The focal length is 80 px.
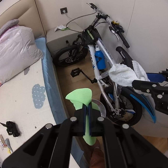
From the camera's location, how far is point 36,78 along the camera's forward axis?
1.483ft

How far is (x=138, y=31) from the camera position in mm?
285

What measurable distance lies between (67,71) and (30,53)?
2.048 ft

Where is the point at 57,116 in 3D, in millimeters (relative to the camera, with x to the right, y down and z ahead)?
(-145, 176, 382)

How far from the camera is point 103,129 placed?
2.52 inches

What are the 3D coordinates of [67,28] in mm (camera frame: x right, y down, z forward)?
(-206, -650, 757)

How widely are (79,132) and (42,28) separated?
103.4 centimetres

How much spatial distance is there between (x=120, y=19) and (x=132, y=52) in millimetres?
243

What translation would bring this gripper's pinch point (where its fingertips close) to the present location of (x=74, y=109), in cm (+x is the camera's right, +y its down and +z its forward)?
(-10.9, 24.2, 70.5)

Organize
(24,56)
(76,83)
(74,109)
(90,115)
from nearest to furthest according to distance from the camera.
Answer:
(90,115), (24,56), (74,109), (76,83)

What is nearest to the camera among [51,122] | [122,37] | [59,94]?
[51,122]

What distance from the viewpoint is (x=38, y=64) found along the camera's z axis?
0.507 meters

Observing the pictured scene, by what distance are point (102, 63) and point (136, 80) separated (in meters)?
0.483

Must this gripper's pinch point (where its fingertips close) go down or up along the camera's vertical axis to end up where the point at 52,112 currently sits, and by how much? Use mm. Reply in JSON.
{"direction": "down", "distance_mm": 111}

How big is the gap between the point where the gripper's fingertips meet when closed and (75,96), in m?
0.024

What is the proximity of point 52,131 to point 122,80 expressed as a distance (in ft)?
0.433

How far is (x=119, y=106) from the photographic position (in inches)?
20.58

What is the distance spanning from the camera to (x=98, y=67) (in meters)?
0.599

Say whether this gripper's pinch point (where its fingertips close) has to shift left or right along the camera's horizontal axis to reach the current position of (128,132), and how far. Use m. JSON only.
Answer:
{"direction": "right", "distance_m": 0.035}

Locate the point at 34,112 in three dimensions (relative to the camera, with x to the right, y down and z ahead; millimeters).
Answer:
(-276, 159, 357)

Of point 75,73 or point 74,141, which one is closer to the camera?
point 74,141

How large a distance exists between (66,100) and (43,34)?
85.8 cm

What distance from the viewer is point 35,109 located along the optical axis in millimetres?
365

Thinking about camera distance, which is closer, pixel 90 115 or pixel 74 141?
pixel 90 115

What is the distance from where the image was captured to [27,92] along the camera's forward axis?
0.414 meters

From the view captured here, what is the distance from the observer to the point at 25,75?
478 millimetres
